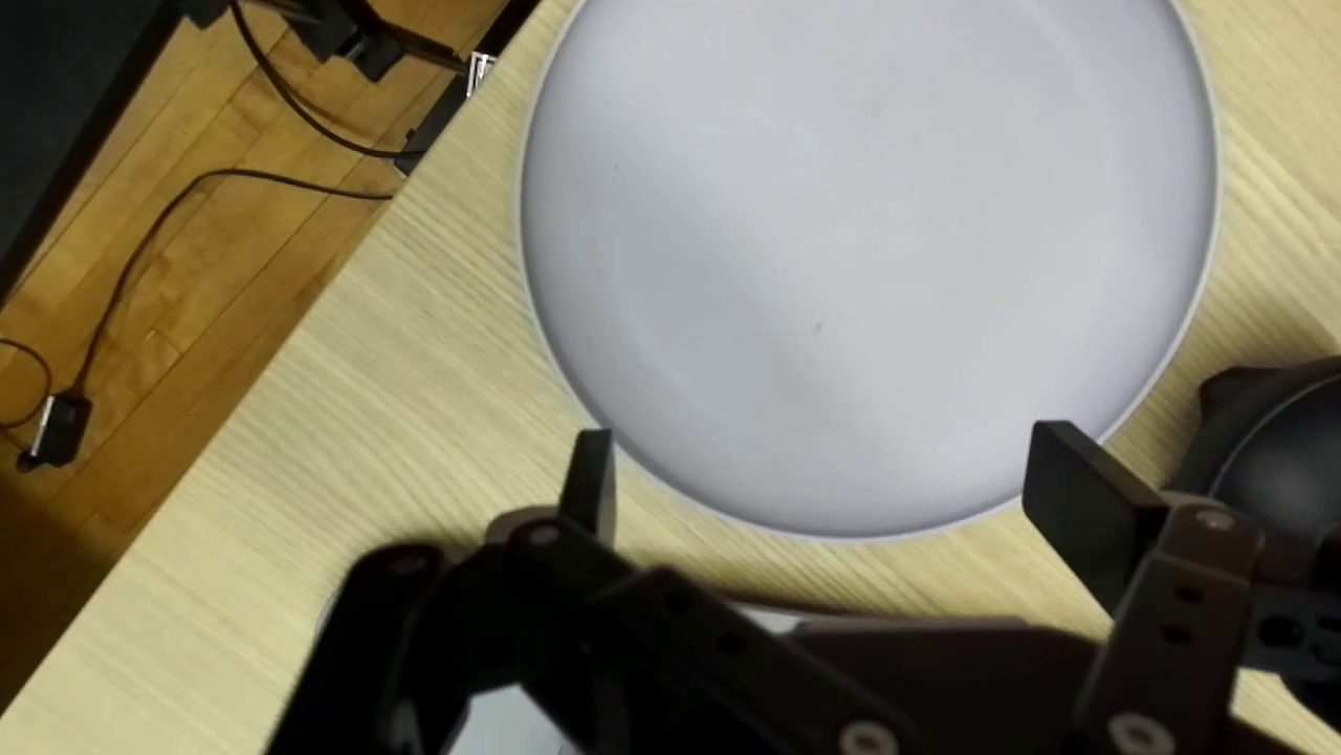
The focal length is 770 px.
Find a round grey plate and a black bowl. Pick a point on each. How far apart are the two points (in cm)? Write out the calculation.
Round grey plate: at (871, 241), depth ≈ 30.7 cm
Black bowl: at (1279, 450), depth ≈ 28.7 cm
Offset in the image plane ≈ 16.8 cm
Depth offset = 30.7 − 28.7 = 2.0 cm
Total distance = √(offset in the image plane² + depth offset²) = √(16.8² + 2.0²) = 16.9 cm
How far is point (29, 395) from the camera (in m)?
1.19
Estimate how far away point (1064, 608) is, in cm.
34.0
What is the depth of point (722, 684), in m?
0.08
